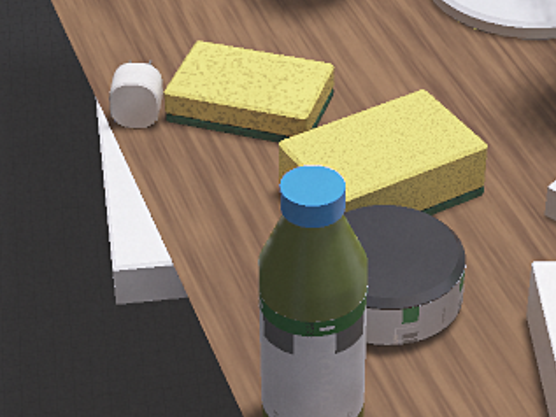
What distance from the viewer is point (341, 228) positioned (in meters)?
0.817

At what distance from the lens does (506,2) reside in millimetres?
1179

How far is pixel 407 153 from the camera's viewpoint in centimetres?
101.4

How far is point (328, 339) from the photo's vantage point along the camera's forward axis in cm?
83.7

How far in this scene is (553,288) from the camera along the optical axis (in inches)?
36.27

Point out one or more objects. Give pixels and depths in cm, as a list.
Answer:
- sponge (397,155): 101.3 cm

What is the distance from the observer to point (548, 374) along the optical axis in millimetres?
903

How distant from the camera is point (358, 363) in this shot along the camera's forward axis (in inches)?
33.97
